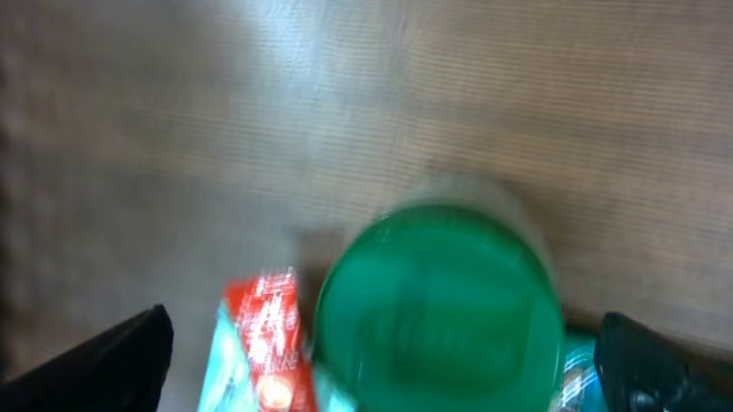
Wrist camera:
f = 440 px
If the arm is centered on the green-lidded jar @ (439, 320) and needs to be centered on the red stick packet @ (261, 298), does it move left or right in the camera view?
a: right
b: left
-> b
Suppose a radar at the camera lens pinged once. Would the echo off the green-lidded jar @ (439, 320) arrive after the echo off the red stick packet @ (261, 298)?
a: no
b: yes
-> a
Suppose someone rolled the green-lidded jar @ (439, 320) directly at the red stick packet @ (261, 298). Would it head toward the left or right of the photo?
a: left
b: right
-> a
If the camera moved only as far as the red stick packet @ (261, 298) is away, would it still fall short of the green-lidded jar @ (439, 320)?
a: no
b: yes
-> a
